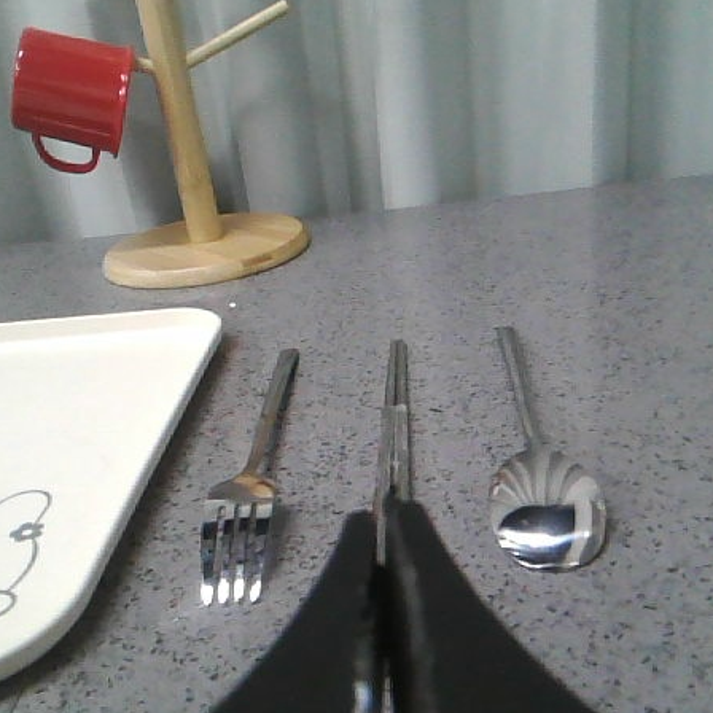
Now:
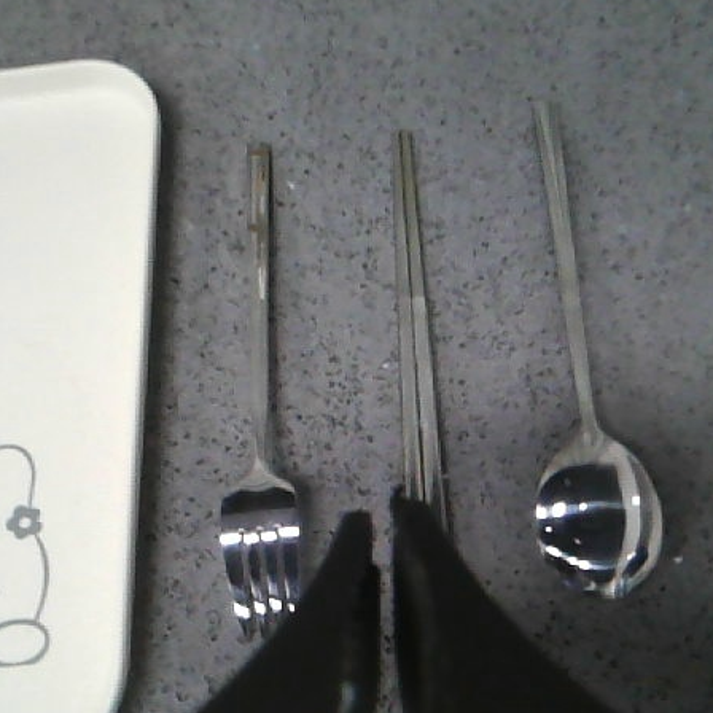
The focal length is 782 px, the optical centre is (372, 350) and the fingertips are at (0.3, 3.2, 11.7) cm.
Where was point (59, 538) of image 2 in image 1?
[53, 540]
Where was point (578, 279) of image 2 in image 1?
[532, 400]
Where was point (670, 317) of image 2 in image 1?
[608, 416]
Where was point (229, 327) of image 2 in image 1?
[244, 430]
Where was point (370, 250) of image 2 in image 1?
[365, 393]
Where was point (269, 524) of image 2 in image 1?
[248, 501]
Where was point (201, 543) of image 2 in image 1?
[181, 546]
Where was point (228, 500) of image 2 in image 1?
[216, 490]
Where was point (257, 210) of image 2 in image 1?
[281, 376]
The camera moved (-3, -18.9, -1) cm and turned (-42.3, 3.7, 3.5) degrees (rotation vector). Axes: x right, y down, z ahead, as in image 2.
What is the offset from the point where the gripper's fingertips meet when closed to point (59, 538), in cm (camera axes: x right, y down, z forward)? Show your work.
Same point in image 1: (53, 540)
Lens distortion: small
Corrected for the turn = (53, 540) rotated by (42.3, -3.7, -3.5) degrees = (-50, -55)
Shift in y = -55 - 538 = -593 px
Pixels from centre = -55 - 350 = -405 px
Depth = (focal length * move down - pixels from centre * move ahead) / shift = (782 * (-18.9) - (-405) * (-1)) / (-593) = (-14779.8 - 405) / (-593) = -15184.8 / (-593) = 25.6 cm
Right of the camera ~ -10.1 cm
Down from the camera ~ 6.1 cm
From the fingertips = (right, down, depth) - fingertips = (-10.1, 6.1, 25.6) - (0.3, 3.2, 11.7) = (-10.4, 2.9, 13.9) cm
Would the fingertips close on that exact spot? no
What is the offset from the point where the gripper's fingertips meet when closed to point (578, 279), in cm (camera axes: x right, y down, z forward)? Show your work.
Same point in image 1: (532, 400)
Lens distortion: small
Corrected for the turn = (532, 400) rotated by (42.3, -3.7, -3.5) degrees = (497, -284)
Shift in y = -284 - 279 = -563 px
Pixels from centre = -284 - 350 = -634 px
Depth = (focal length * move down - pixels from centre * move ahead) / shift = (782 * (-18.9) - (-634) * (-1)) / (-563) = (-14779.8 - 634) / (-563) = -15413.8 / (-563) = 27.4 cm
Right of the camera = (x - centre x) * depth / focal length = (578 - 372) * 27.4 / 782 = 7.2 cm
Down from the camera = (y - centre y) * depth / focal length = (279 - 350) * 27.4 / 782 = -2.5 cm
From the fingertips = (right, down, depth) - fingertips = (7.2, -2.5, 27.4) - (0.3, 3.2, 11.7) = (6.9, -5.7, 15.7) cm
Would the fingertips close on that exact spot? no
